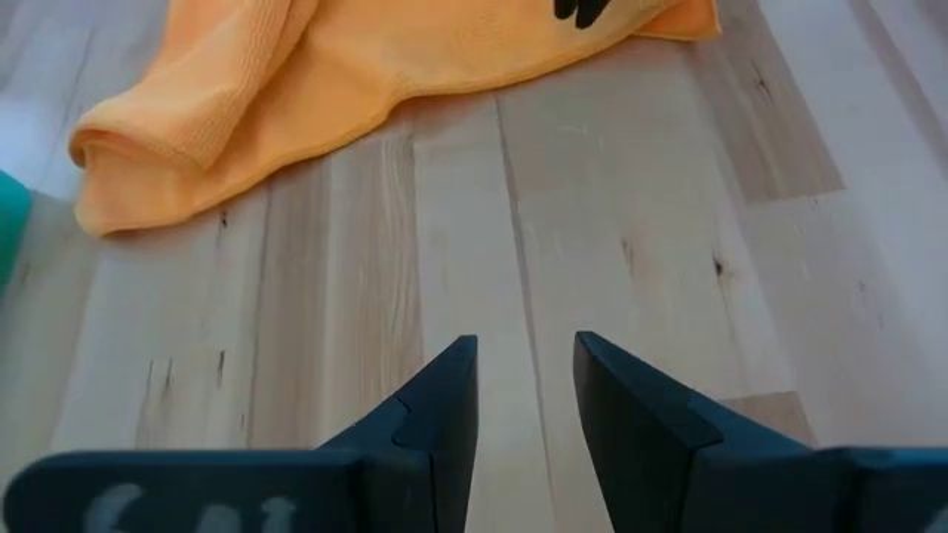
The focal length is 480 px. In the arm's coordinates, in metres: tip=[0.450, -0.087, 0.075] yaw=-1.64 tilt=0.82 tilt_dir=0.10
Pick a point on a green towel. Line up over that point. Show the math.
Green towel: pixel (15, 194)
Going straight down, the gripper lands at: (545, 414)
Gap right in the picture ≈ -0.292 m
Gap up in the picture ≈ 0.129 m
Picture right, in the arm's axes = (cos(yaw), sin(yaw)) = (cos(-1.64), sin(-1.64)) = (-0.069, -0.998)
Picture up, in the arm's axes = (-sin(yaw), cos(yaw)) = (0.998, -0.069)
Move = gap right · picture right + gap up · picture up = -0.292 · (-0.069, -0.998) + 0.129 · (0.998, -0.069) = (0.149, 0.283) m
Goal = tip + move = (0.450, -0.087) + (0.149, 0.283) = (0.599, 0.196) m
Length of the move = √(0.149² + 0.283²) = 0.320 m
Lined up already (within 0.02 m)? 0.320 ≥ 0.02, so no
